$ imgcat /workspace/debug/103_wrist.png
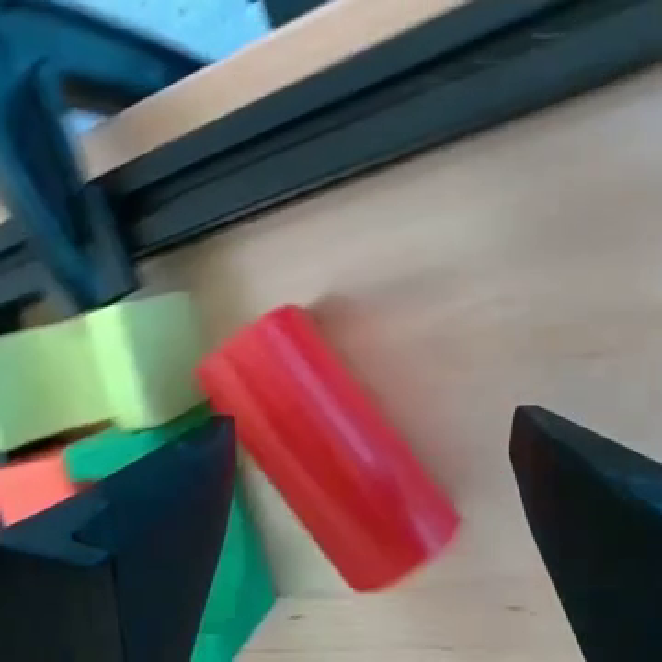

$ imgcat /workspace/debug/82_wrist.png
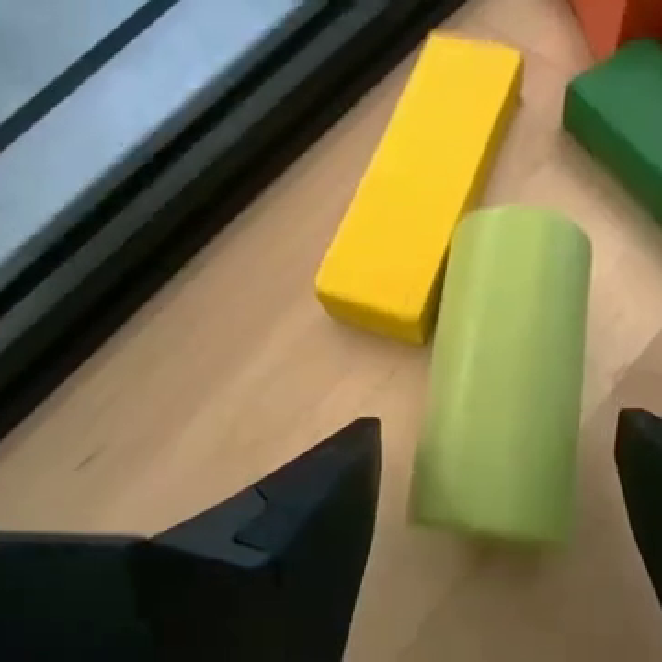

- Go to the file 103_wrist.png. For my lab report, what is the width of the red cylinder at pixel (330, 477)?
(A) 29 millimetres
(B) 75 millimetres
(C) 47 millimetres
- A
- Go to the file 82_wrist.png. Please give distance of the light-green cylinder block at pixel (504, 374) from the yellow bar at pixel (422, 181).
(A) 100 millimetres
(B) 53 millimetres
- B
